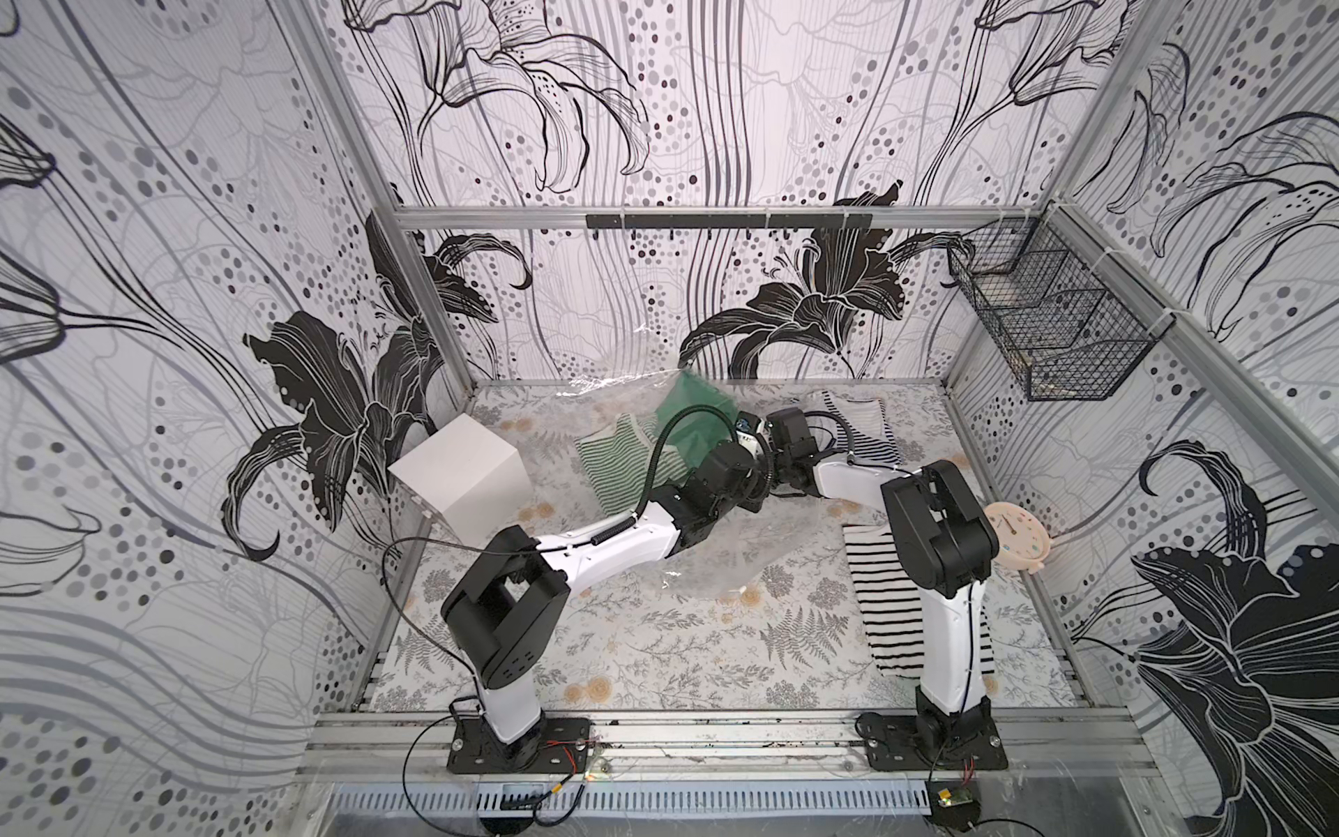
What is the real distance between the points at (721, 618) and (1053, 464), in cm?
67.7
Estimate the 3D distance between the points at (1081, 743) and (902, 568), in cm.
47.2
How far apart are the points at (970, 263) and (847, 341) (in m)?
0.286
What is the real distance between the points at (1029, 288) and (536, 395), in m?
1.050
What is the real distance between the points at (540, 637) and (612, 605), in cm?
42.7
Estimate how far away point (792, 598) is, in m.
0.895
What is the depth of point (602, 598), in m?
0.900
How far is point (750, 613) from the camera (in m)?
0.883
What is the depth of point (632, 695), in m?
0.800
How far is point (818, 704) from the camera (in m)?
0.790
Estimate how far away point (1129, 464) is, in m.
0.784
